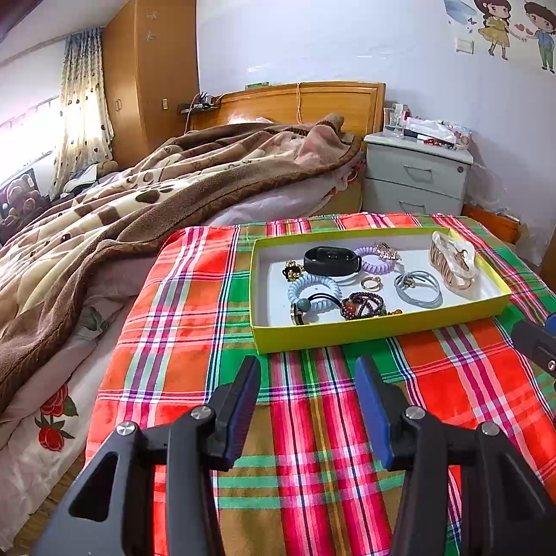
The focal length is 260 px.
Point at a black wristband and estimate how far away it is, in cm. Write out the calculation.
Position in the image: (340, 261)
Edge pixels: (304, 261), (361, 261)
Size in pixels = 361 − 304 = 57 px
Real size ≈ 6.5 cm
Depth = focal length × real size ÷ size in pixels = 260 × 6.5 ÷ 57 = 29.6 cm
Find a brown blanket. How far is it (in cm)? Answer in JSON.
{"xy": [97, 224], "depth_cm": 58.3}
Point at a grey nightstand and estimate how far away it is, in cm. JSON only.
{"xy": [411, 176], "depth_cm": 82.6}
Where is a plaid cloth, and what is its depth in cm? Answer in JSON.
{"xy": [306, 487], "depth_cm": 14.0}
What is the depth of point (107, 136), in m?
1.498
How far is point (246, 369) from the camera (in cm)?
10.8
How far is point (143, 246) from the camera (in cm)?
40.8
